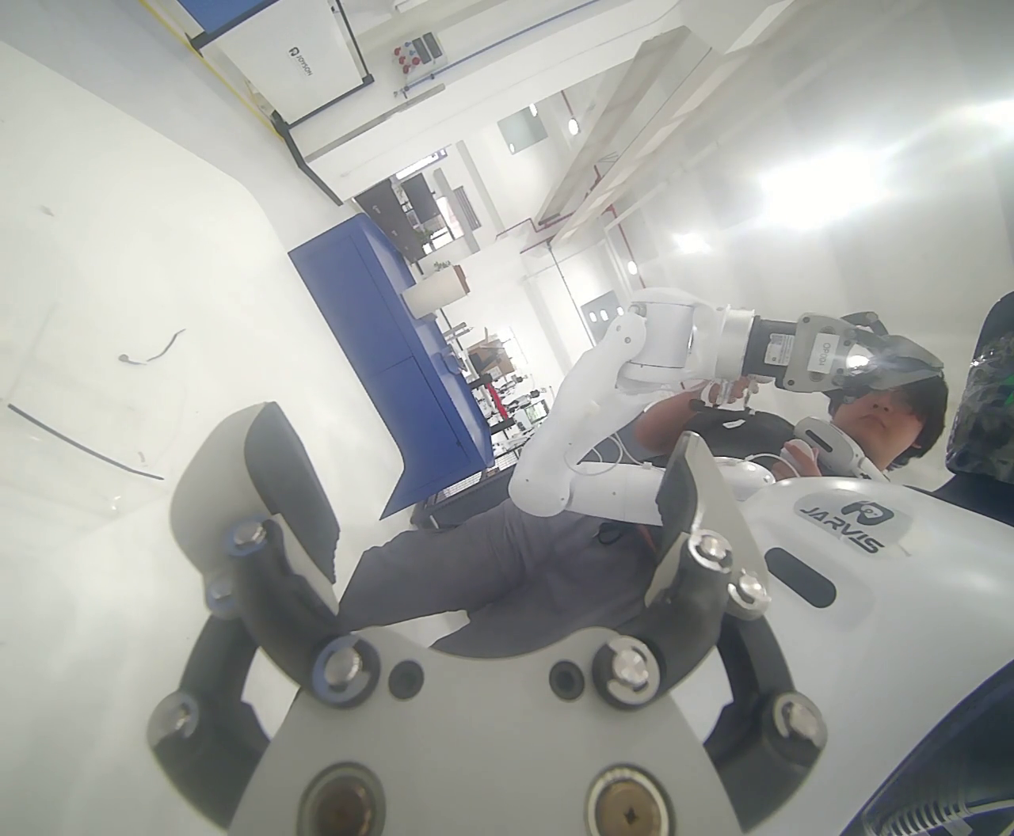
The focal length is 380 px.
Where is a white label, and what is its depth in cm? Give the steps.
Position in the image: (821, 358)
Opposite edges: (818, 372), (828, 334)
Span in pixels = sqrt((828 - 818)^2 + (372 - 334)^2) = 39 px
Real span ≈ 3.6 cm
Depth = focal length * real span / span in pixels = 380 * 3.6 / 39 = 35.1 cm
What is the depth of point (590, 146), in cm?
687.5
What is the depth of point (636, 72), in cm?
541.5
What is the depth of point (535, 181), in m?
7.17
